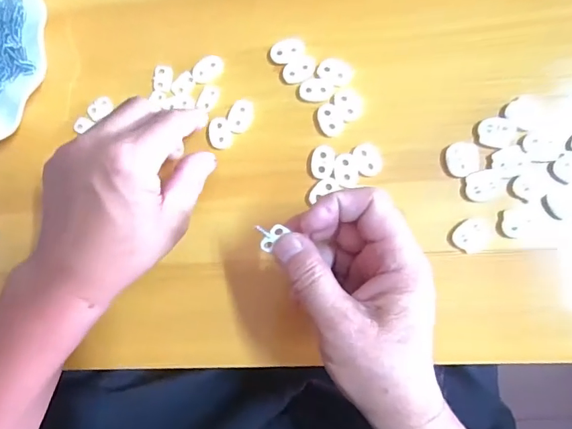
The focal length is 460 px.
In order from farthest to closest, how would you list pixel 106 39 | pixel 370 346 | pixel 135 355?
pixel 106 39 > pixel 135 355 > pixel 370 346

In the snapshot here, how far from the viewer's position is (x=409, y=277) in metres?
0.245

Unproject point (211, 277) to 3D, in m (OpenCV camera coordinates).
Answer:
(-0.055, 0.046, 0.326)

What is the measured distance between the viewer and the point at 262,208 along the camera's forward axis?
0.327m

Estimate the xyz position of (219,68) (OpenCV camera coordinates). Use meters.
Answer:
(-0.050, -0.107, 0.335)

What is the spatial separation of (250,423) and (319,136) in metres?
0.246

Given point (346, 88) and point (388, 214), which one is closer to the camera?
point (388, 214)

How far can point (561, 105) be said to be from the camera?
1.060ft

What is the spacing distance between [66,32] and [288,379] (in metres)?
0.348

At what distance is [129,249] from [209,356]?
11.8 cm

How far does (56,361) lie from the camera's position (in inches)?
9.82

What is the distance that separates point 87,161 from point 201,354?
6.41 inches

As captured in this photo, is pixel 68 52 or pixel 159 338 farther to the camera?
pixel 68 52

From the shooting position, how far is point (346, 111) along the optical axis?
0.329 m

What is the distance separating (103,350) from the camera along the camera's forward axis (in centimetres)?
31.4

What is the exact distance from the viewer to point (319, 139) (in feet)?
1.080

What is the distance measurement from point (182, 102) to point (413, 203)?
18.2 cm

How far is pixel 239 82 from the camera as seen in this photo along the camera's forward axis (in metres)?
0.335

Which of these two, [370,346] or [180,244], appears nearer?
[370,346]

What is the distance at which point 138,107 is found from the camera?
10.89 inches

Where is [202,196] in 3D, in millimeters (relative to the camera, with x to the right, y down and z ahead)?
(-61, -13, 325)

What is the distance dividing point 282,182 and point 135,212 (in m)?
0.118

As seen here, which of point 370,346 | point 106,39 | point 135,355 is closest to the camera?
point 370,346
